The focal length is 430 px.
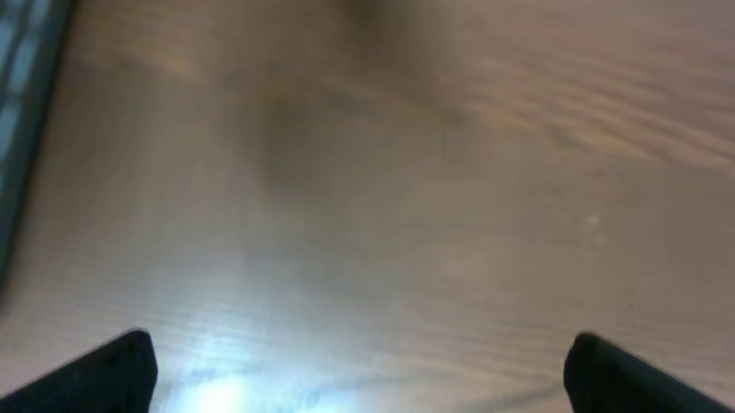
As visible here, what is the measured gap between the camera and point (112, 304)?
0.262 metres

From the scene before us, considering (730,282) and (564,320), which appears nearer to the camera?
(564,320)

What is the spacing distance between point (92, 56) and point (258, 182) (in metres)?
0.130

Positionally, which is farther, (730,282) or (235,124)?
(730,282)

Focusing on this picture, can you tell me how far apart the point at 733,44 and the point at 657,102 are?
9.6 cm

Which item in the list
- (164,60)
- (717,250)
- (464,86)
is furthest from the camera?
(717,250)

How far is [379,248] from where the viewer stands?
299 millimetres

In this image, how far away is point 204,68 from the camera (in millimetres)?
278

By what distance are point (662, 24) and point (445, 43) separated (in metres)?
0.193

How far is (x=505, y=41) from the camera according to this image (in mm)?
325

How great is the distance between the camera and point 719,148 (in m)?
0.364

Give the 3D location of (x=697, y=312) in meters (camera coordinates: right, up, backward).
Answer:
(0.267, -0.086, -0.353)

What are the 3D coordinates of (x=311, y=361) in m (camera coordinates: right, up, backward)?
(-0.037, -0.103, -0.286)

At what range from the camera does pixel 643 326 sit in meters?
0.342

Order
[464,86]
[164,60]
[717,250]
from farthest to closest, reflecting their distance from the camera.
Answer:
[717,250] > [464,86] > [164,60]

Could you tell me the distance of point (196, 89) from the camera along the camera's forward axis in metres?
0.277

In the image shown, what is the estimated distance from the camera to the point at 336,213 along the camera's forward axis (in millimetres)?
293

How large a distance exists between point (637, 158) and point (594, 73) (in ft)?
0.249

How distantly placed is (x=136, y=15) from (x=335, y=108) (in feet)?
0.461

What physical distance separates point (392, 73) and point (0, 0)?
0.719 ft

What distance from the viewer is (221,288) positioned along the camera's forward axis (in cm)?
27.6

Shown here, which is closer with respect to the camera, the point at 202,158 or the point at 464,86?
the point at 202,158

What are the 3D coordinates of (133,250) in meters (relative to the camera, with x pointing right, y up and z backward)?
(-0.147, -0.028, -0.266)
